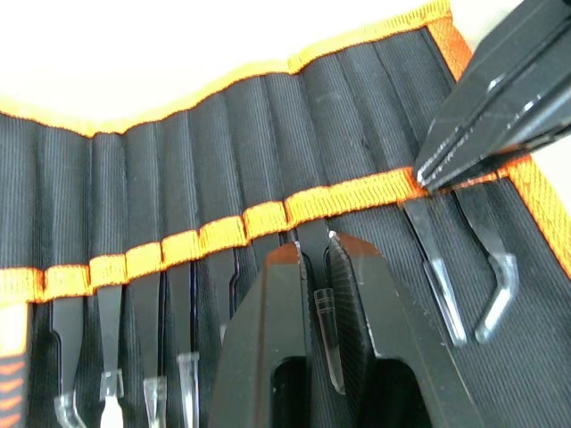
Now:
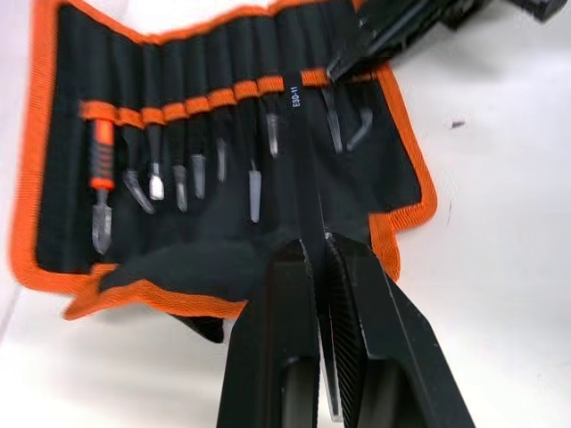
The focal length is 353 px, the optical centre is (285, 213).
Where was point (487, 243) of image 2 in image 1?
out of view
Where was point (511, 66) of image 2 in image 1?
out of view
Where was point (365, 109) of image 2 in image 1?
[495, 242]
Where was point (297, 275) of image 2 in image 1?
on the gripper
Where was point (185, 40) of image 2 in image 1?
[161, 122]
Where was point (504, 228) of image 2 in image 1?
out of view
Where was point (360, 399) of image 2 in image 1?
on the gripper
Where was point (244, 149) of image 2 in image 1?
hidden
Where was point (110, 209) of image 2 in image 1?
out of view
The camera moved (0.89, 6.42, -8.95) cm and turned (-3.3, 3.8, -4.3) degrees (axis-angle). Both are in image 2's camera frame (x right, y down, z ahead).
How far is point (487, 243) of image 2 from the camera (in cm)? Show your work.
In image 1: out of view, so can't triangulate
Depth by eye ≈ 15.9 cm
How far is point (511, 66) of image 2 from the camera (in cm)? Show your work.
In image 1: out of view, so can't triangulate
Depth by eye ≈ 19.0 cm
